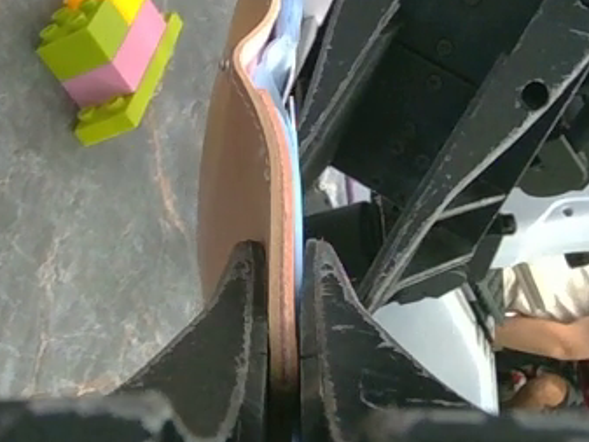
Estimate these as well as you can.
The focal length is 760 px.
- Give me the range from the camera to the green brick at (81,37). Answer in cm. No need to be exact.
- 35 cm
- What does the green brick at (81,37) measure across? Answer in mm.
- 28 mm
